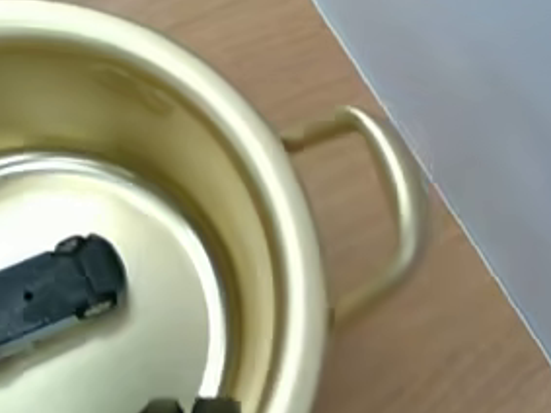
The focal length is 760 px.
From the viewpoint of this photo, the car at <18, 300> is 9.4in away.
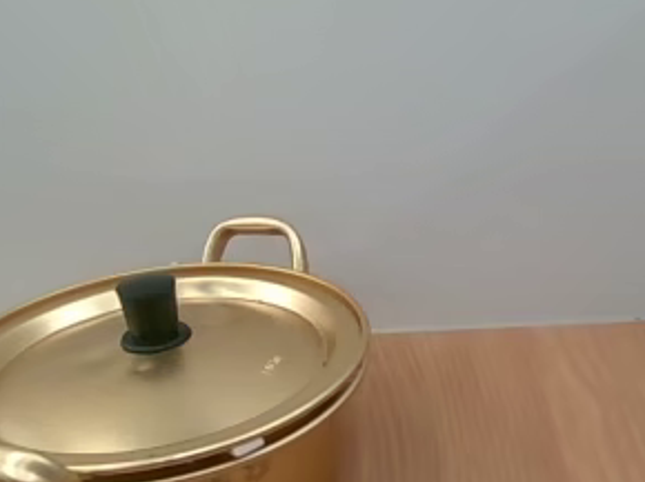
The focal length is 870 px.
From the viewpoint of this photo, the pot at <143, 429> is 11.6in away.
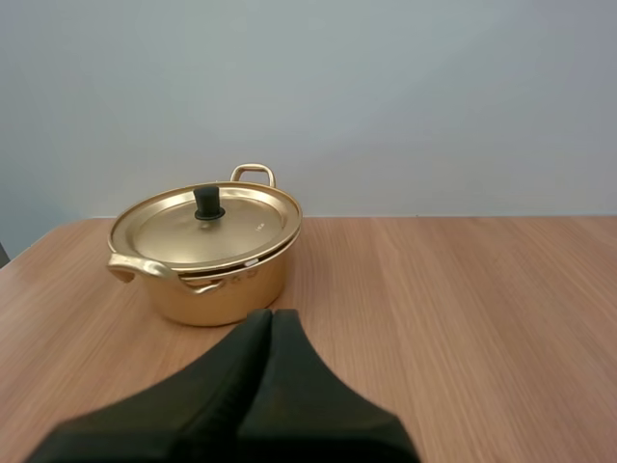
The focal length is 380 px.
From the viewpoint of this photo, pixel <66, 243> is 17.8in away.
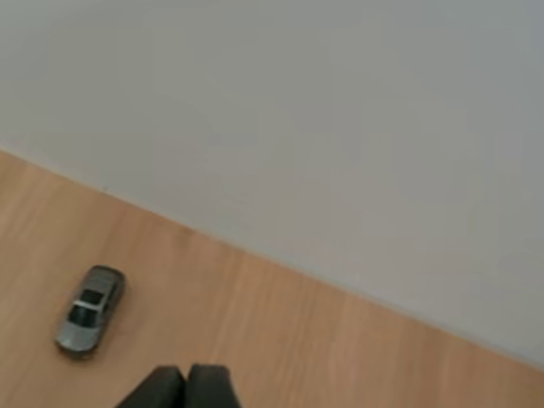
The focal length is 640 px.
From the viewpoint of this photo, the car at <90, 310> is 15.9in away.
